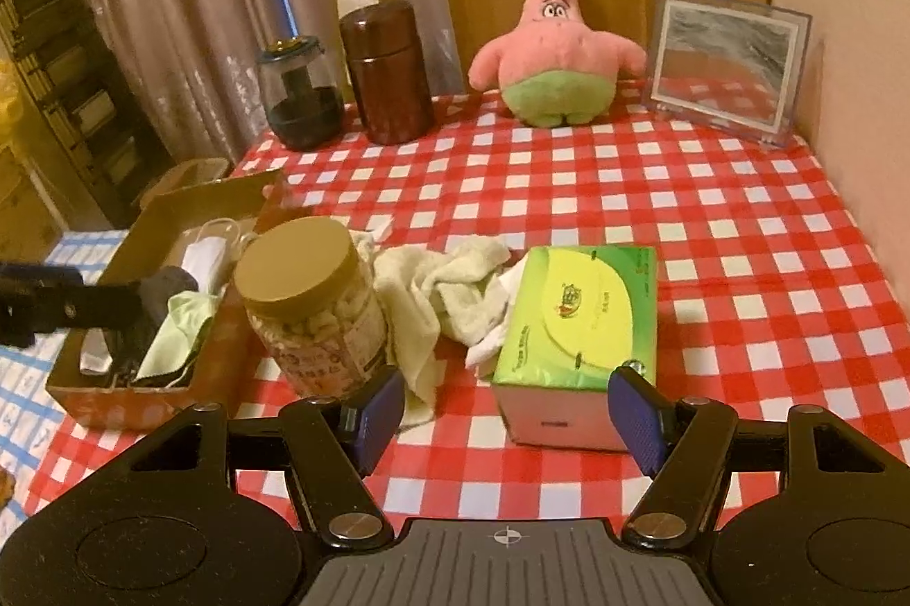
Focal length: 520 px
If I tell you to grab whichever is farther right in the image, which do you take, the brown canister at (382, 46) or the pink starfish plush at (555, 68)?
the pink starfish plush
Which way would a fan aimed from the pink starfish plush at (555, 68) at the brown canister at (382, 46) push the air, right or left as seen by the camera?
left
